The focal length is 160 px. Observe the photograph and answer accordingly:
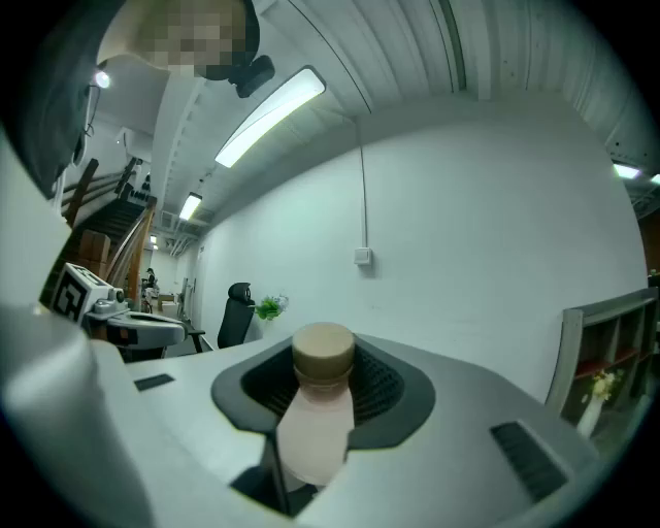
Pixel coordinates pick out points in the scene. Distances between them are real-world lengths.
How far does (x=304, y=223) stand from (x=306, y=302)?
59.9cm

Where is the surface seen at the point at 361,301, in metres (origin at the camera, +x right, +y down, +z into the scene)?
(0.167, 0.220, 0.808)

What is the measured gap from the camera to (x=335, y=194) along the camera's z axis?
1.063 meters

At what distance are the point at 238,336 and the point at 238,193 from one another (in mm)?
2340

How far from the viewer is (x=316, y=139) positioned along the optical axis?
1384mm

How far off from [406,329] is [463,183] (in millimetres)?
788

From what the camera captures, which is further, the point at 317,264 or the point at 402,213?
the point at 317,264

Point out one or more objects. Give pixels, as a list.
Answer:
- small bottle (314, 413)

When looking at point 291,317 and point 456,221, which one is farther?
point 291,317

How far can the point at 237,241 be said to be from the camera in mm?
1893

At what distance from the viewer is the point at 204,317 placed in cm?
231.8

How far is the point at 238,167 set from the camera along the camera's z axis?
5.747 ft

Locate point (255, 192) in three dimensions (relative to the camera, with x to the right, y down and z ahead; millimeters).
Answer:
(-1020, -929, 1902)

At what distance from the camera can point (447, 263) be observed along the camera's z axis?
607 millimetres

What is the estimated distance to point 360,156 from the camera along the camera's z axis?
1.006 meters

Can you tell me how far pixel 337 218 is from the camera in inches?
39.76

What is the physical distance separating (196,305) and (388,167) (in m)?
4.200

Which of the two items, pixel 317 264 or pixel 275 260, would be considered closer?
pixel 317 264
